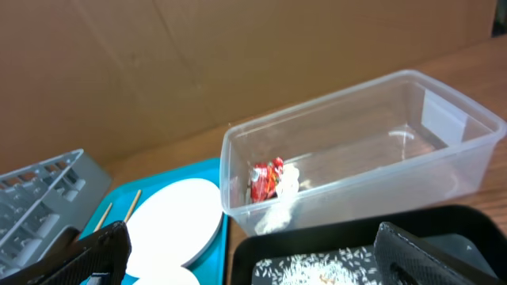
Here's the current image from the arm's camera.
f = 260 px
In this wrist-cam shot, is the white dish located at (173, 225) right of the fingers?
nope
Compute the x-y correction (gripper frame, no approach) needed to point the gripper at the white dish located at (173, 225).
left by 13.6 centimeters / down by 24.2 centimeters
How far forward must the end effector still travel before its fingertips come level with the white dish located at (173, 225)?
26.7 centimeters
